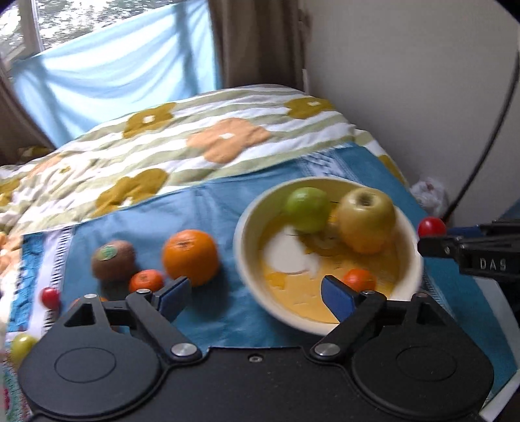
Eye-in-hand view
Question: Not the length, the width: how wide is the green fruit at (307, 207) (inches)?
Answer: 2.0 in

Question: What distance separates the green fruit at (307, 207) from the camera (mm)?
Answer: 258 mm

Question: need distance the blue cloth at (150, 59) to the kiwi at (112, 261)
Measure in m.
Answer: 1.444 m

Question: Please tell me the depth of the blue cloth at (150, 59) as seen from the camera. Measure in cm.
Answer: 111.3 cm

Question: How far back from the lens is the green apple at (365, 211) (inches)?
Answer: 9.0 in

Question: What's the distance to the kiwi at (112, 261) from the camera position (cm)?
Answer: 24.2 cm

